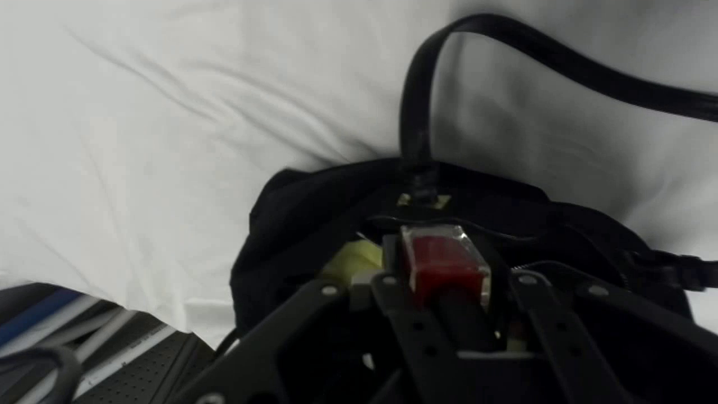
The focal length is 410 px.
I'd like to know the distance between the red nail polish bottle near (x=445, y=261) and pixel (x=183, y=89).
Approx. 28.7 cm.

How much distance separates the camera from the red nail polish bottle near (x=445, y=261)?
Approx. 14.0 cm.

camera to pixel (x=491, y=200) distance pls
Approx. 22.7 cm.

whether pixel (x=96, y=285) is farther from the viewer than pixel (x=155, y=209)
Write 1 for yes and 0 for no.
1

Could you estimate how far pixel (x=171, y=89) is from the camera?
Approx. 34.0 cm.

